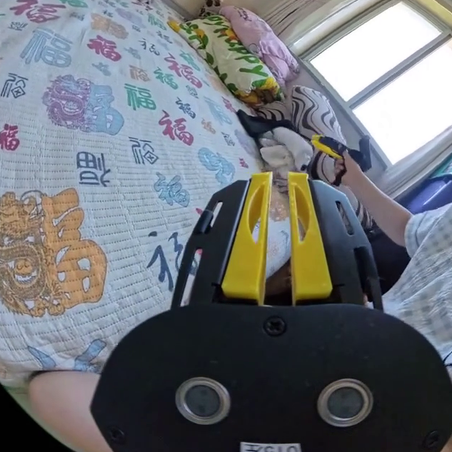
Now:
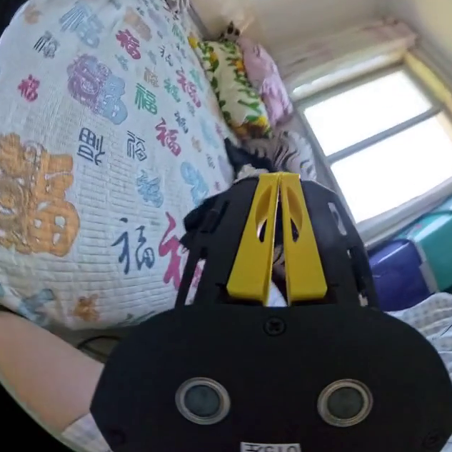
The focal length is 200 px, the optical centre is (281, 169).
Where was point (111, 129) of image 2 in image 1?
[110, 142]
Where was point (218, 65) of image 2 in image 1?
[208, 40]
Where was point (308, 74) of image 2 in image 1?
[304, 24]
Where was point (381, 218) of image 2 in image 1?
[418, 155]
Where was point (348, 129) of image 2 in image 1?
[361, 71]
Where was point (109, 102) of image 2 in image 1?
[99, 114]
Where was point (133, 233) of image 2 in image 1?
[167, 244]
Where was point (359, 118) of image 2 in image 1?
[369, 57]
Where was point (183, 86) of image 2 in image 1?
[177, 71]
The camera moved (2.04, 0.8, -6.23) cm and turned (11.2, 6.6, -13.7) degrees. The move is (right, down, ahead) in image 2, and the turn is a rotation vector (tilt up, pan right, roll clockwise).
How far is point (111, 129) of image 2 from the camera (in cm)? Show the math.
Same point in image 1: (110, 142)
Lens distortion: too large to triangulate
Depth by eye ~ 34.3 cm
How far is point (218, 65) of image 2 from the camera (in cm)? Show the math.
Same point in image 1: (208, 40)
Lens distortion: too large to triangulate
Depth by eye ~ 139.7 cm
